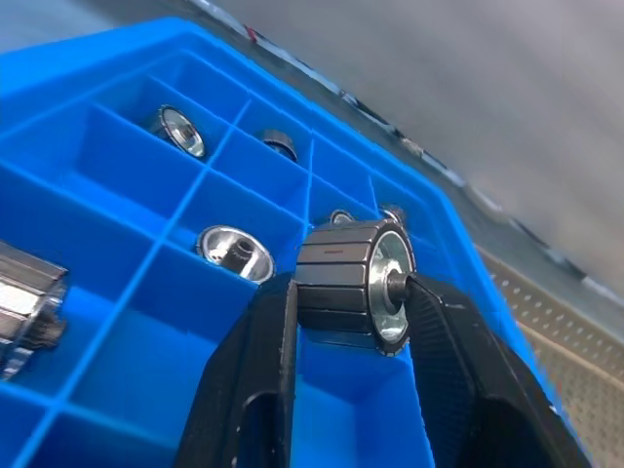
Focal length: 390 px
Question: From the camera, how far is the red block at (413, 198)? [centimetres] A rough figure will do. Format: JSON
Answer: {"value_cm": null}

Question: Find a metal roller. Give the pixel, then the depth in centimetres. Format: JSON
Answer: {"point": [336, 278], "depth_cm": 9}

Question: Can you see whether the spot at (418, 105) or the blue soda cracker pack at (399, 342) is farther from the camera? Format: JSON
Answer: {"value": null}

Question: How much distance separates the camera from the spot at (354, 58)? [centimetres] A rough figure will do. Format: JSON
Answer: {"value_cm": 54}

Question: Please determine how far apart the spot at (158, 160) and the spot at (345, 441) are. [centimetres] A rough figure will do. Format: JSON
Answer: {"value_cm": 14}

